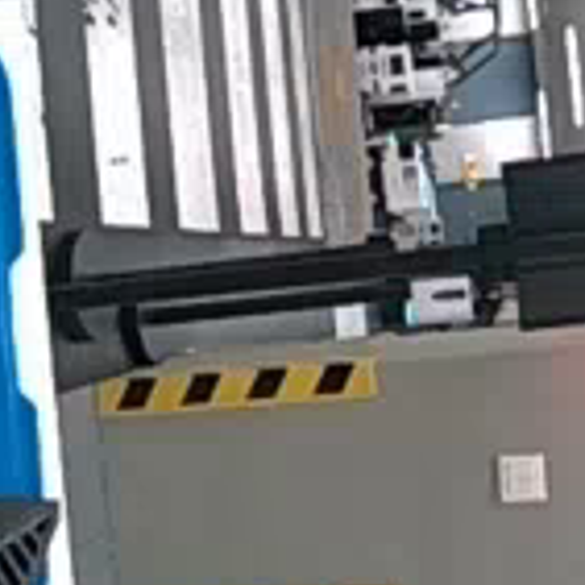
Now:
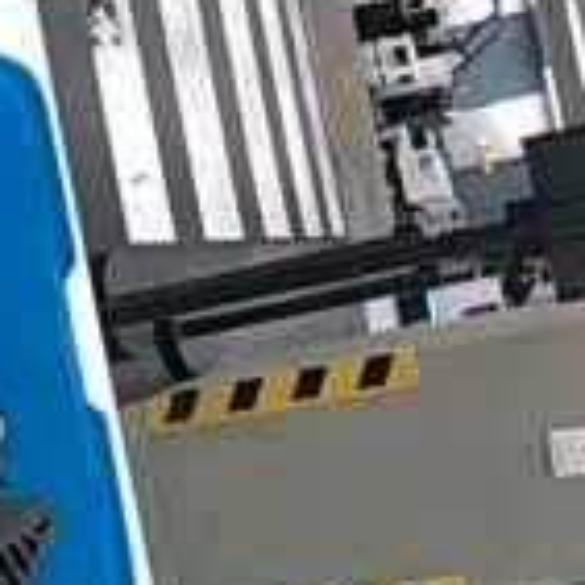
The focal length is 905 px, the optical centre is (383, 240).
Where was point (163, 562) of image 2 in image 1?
[92, 547]
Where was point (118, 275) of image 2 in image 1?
[85, 256]
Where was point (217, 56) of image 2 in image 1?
[212, 46]
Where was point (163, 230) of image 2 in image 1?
[138, 214]
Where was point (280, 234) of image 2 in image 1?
[256, 230]
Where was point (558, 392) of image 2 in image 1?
[515, 417]
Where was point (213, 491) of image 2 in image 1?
[159, 482]
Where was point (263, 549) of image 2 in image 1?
[203, 545]
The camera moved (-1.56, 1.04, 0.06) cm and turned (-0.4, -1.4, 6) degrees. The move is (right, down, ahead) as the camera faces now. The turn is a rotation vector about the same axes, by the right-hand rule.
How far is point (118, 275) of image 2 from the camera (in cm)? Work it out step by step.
In image 1: (85, 256)
Lens distortion: small
With the camera's turn undone = (85, 256) rotated by (0.4, 1.4, -6) degrees = (112, 279)
Parallax in x = 112 − 118 = -6 px, too small to triangulate
Estimated depth ≈ 257.9 cm
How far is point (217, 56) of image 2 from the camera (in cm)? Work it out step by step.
In image 1: (212, 46)
Lens distortion: small
With the camera's turn undone = (212, 46) rotated by (0.4, 1.4, -6) degrees = (215, 58)
Parallax in x = 215 − 217 = -2 px, too small to triangulate
Estimated depth ≈ 410.5 cm
